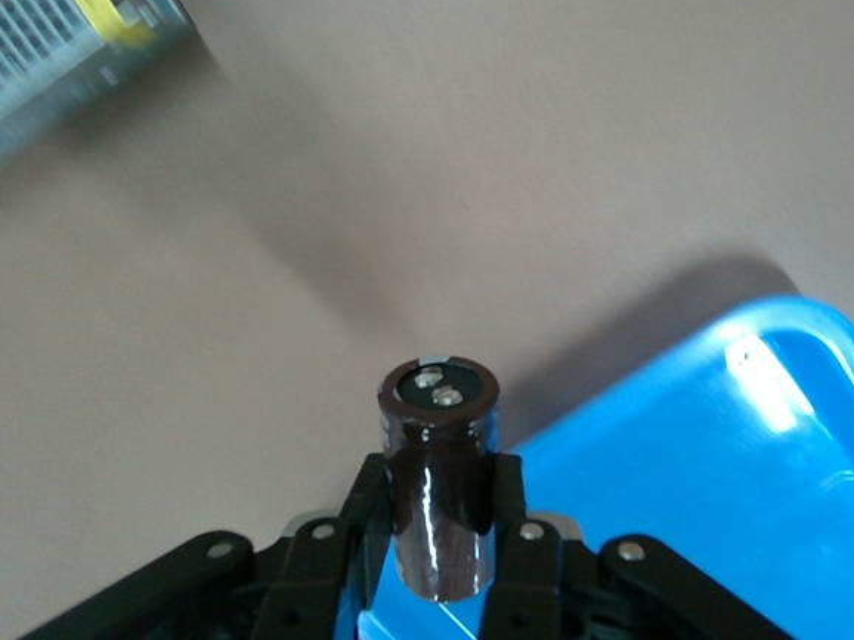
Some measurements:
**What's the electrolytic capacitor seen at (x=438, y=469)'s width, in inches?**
1.0

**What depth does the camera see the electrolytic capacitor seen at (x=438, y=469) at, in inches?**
5.4

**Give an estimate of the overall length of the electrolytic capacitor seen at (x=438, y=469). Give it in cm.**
6.5

